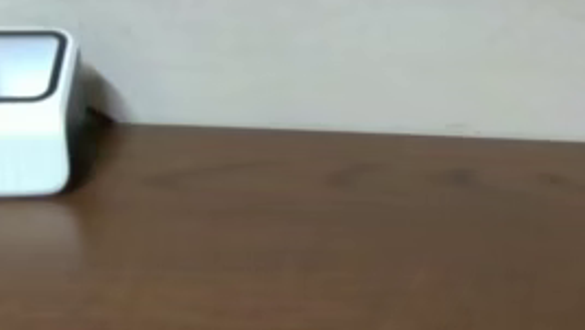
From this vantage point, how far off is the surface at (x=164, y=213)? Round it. 0.49m
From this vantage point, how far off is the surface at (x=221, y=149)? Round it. 0.58m
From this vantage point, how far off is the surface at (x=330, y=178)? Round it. 0.54m
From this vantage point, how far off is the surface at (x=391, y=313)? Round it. 0.39m
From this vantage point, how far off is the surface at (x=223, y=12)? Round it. 0.58m
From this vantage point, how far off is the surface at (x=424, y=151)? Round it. 0.58m
